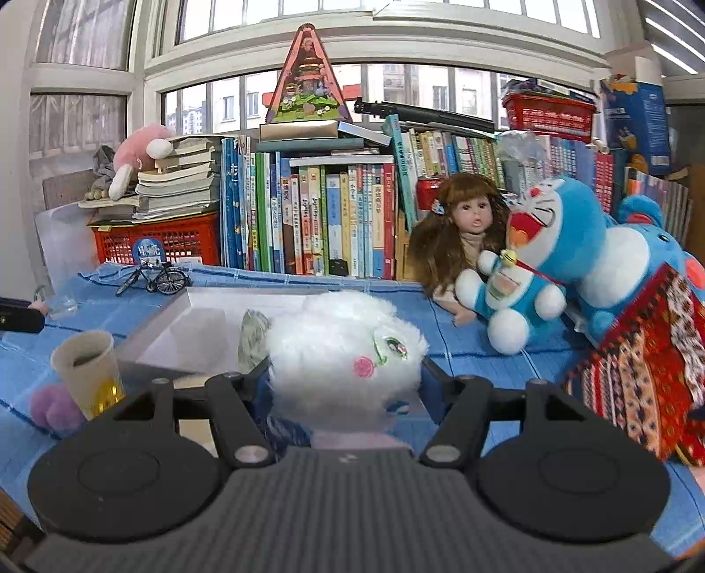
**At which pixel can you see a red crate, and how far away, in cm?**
<166, 240>, 63.8 cm

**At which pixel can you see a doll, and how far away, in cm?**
<462, 234>, 51.7 cm

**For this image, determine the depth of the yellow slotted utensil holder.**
Not in the image.

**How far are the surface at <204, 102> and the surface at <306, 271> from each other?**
~66.5 cm.

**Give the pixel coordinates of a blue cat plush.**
<541, 265>

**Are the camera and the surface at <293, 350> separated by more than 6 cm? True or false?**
True.

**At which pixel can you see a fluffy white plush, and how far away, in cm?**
<341, 344>, 12.6 cm

